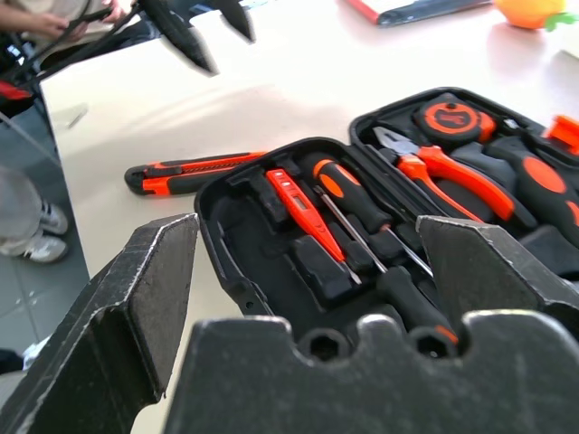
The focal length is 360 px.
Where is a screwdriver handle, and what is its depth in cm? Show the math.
Position in the image: (340, 184)
Endpoints: (336, 203), (358, 181)
Size in pixels = sqrt((358 - 336)**2 + (203 - 181)**2) = 31 px
True size ~ 2.4 cm
Distance from the camera = focal length * true size / size in pixels = 360 * 2.4 / 31 = 27.9 cm
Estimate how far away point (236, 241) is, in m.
0.258
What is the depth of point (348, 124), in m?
0.343
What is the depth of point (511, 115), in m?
0.293
